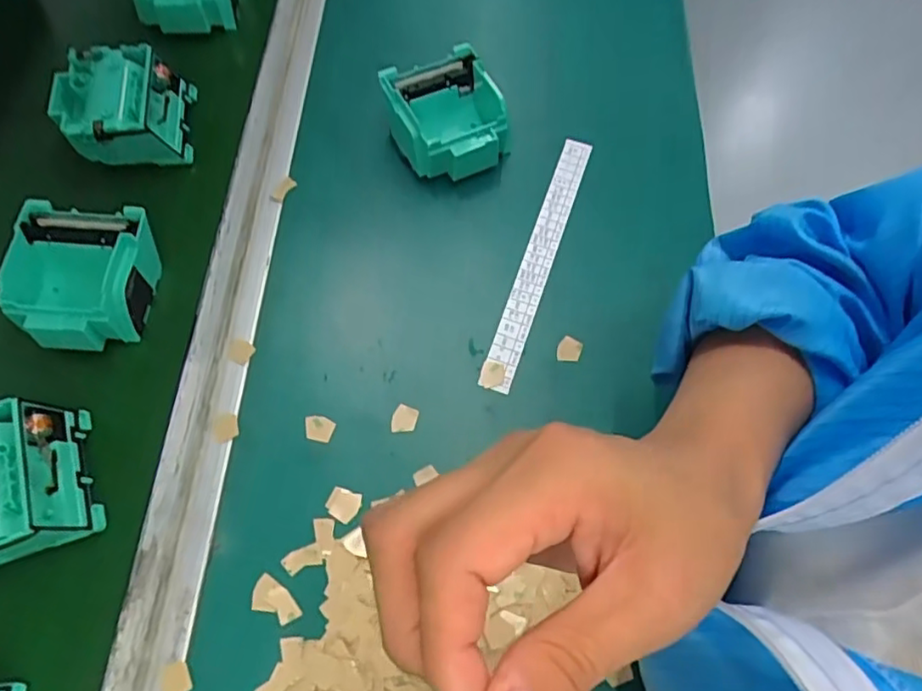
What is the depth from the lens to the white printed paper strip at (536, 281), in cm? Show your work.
Opposite edges: (581, 141), (492, 389)
Physical size parallel to the image plane ~ 17.7 cm
Size in pixels = sqrt((581 - 492)**2 + (389 - 141)**2) = 263 px
Focal length ~ 630 px
Depth = focal length * physical size / size in pixels = 630 * 17.7 / 263 = 42.4 cm
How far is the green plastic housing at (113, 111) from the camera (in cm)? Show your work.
Opposite edges: (48, 99), (197, 99)
Physical size parallel to the image plane ~ 10.3 cm
Size in pixels = 197 - 48 = 149 px
Depth = focal length * physical size / size in pixels = 630 * 10.3 / 149 = 43.6 cm
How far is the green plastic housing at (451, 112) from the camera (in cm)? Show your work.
Opposite edges: (430, 64), (467, 178)
Physical size parallel to the image plane ~ 8.4 cm
Size in pixels = sqrt((467 - 430)**2 + (178 - 64)**2) = 120 px
Depth = focal length * physical size / size in pixels = 630 * 8.4 / 120 = 44.1 cm
